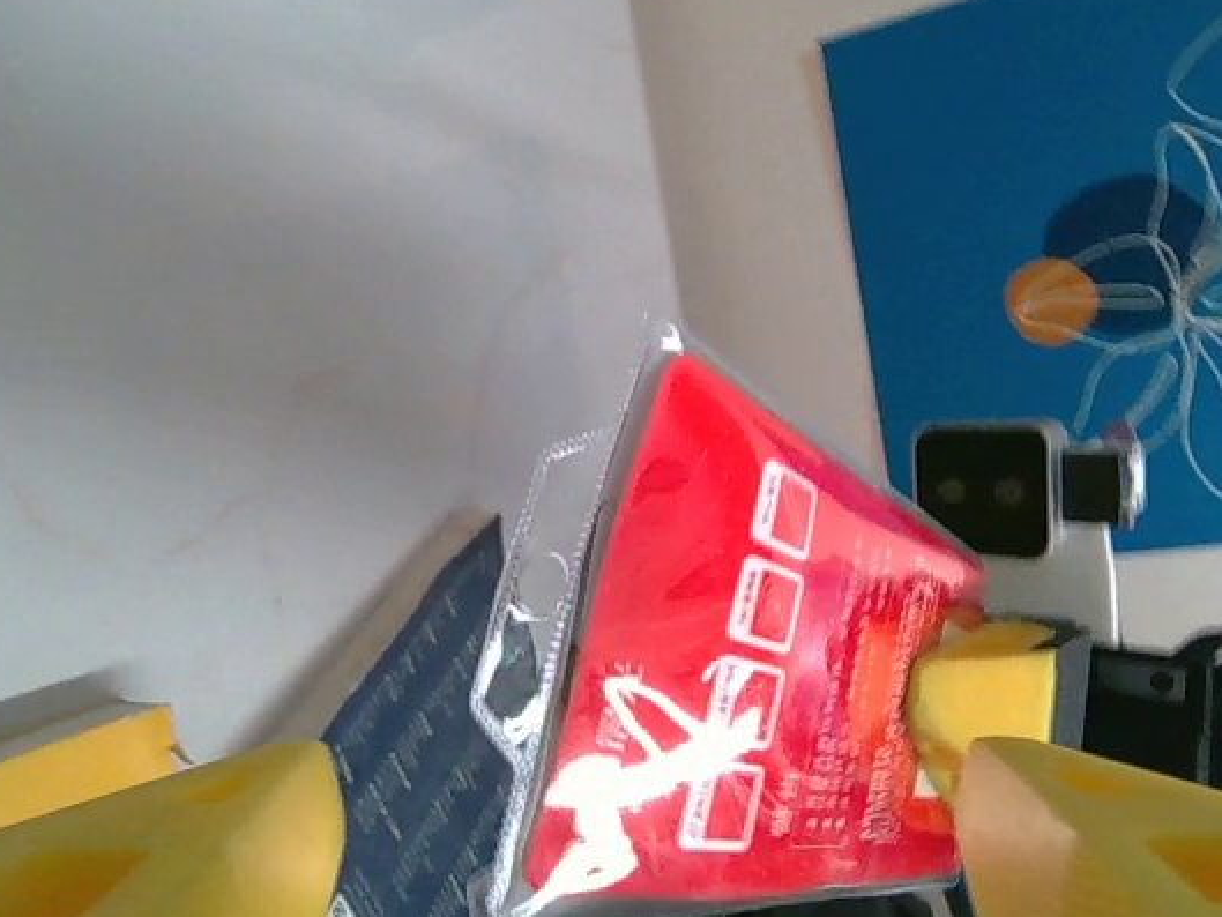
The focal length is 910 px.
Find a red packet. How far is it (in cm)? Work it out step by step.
Pixel: (728, 758)
Opposite edges: (732, 903), (773, 413)
Span in the image = √((773 - 732)² + (903 - 413)²) = 492 px
Real span ≈ 8.1 cm
Distance from the camera = focal length · real span / span in the image = 910 · 8.1 / 492 = 15.0 cm
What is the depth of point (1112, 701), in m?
0.245
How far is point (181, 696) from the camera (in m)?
0.256
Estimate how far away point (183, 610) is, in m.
0.261
